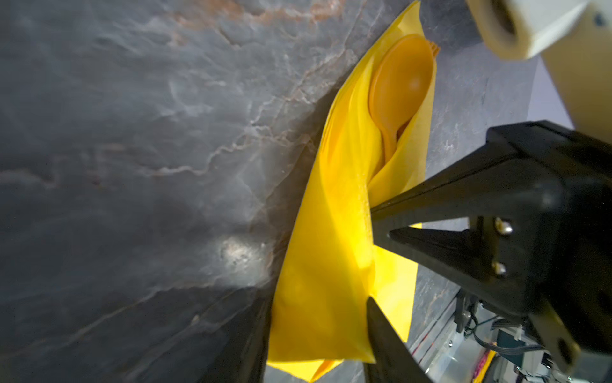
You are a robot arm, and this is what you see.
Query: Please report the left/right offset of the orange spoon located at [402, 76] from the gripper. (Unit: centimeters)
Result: Right by 5.2 centimeters
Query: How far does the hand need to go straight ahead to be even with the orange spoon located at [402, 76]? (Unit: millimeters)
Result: 68 millimeters
